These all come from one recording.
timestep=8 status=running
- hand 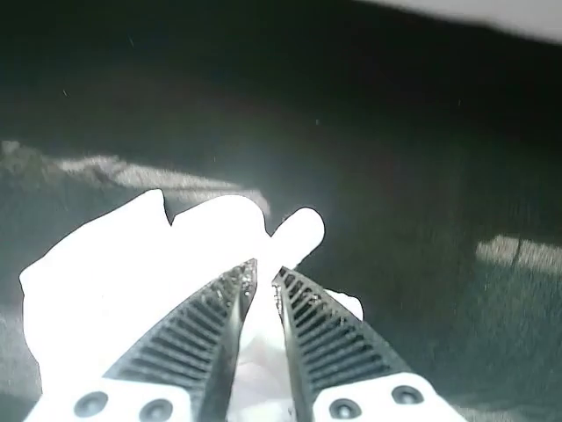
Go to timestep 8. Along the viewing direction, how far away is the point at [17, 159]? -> 0.337m
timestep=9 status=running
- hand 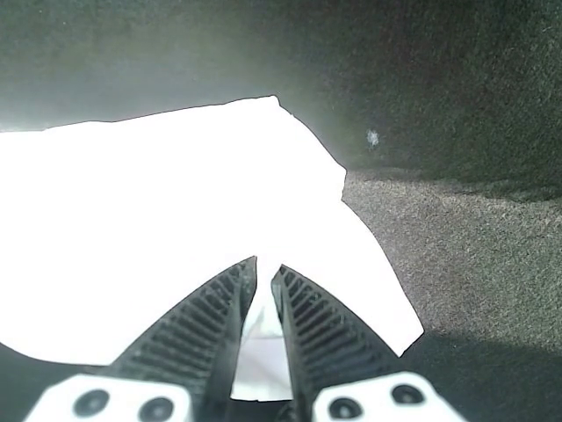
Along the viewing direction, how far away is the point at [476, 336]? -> 0.217m
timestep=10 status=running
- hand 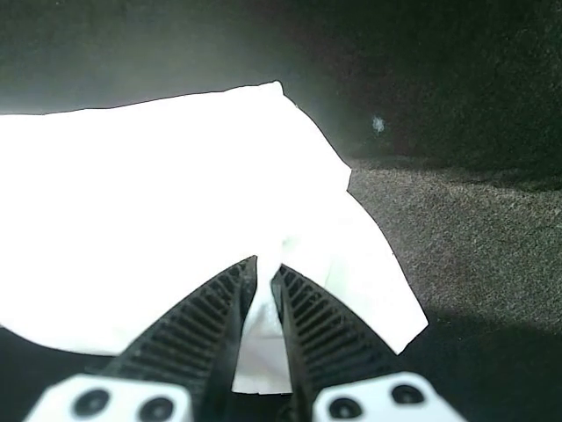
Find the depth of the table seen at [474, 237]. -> 0.206m
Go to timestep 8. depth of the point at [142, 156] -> 0.334m
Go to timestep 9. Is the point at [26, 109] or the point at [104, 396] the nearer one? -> the point at [104, 396]
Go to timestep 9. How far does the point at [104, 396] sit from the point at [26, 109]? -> 0.181m
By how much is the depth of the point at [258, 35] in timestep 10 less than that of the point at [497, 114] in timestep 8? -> 0.143m
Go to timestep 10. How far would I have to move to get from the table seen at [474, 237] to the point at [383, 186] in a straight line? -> 0.054m
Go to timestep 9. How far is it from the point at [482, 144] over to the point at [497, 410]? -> 0.146m
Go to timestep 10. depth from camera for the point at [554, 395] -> 0.216m
